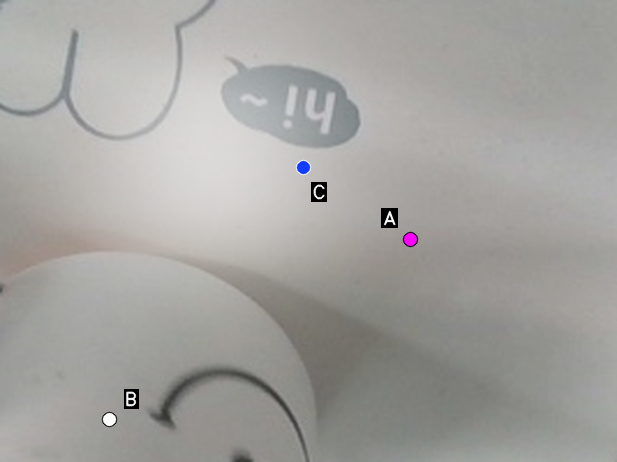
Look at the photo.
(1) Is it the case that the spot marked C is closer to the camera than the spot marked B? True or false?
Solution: false
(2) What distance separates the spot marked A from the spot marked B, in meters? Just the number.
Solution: 0.081
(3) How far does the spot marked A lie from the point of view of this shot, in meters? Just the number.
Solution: 0.197
